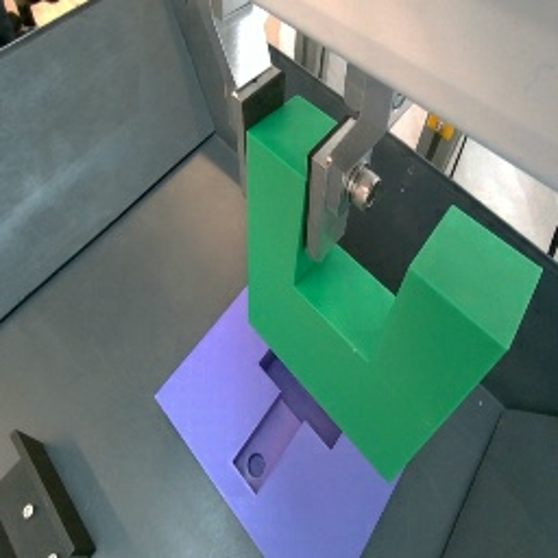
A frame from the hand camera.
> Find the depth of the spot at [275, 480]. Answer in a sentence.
The spot at [275, 480] appears at a camera distance of 0.337 m.
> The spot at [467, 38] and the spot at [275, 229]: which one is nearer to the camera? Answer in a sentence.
Of the spot at [467, 38] and the spot at [275, 229], nearest the camera position is the spot at [467, 38].
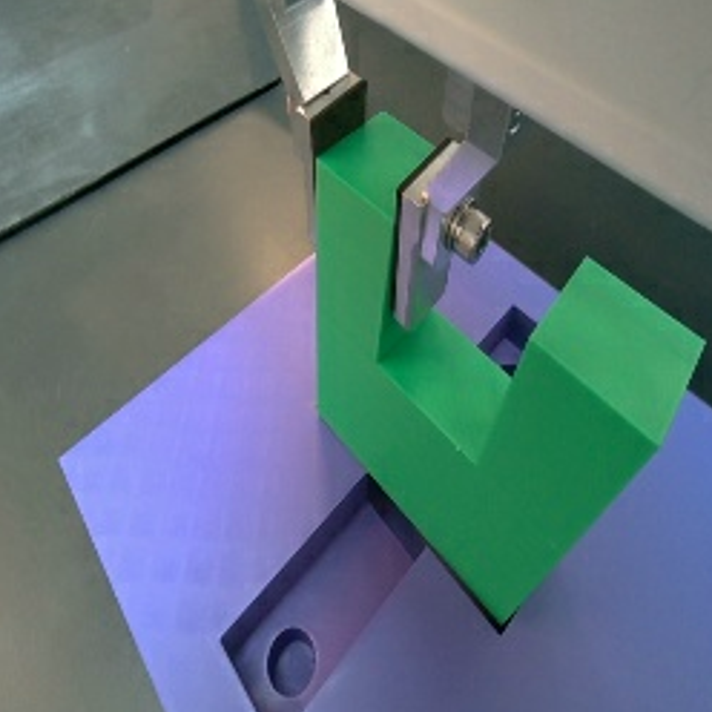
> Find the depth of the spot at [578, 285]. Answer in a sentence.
The spot at [578, 285] appears at a camera distance of 0.109 m.
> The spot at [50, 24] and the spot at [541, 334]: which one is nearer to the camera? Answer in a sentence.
Of the spot at [50, 24] and the spot at [541, 334], nearest the camera position is the spot at [541, 334].
